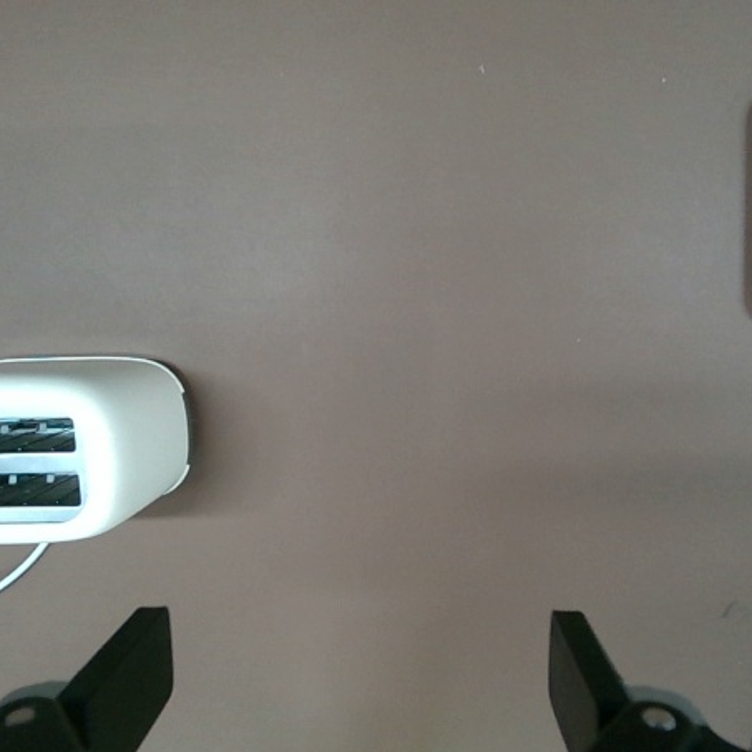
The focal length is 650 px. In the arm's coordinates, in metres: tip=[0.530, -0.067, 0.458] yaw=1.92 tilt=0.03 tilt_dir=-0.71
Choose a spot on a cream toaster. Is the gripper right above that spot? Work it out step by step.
Cream toaster: pixel (22, 457)
Spot straight below the gripper: (403, 420)
Error right in the image ≈ -0.298 m
Error up in the image ≈ -0.010 m
Image right, in the arm's axes = (cos(yaw), sin(yaw)) = (cos(1.92), sin(1.92)) = (-0.342, 0.940)
Image up, in the arm's axes = (-sin(yaw), cos(yaw)) = (-0.940, -0.342)
Move = error right * image right + error up * image up = -0.298 * (-0.342, 0.940) + (-0.010) * (-0.940, -0.342) = (0.111, -0.277) m
New position = tip + move = (0.530, -0.067) + (0.111, -0.277) = (0.641, -0.344) m
Distance to move = sqrt(0.111^2 + (-0.277)^2) = 0.298 m
Lined up (within 0.02 m)? 0.298 >= 0.02, so no
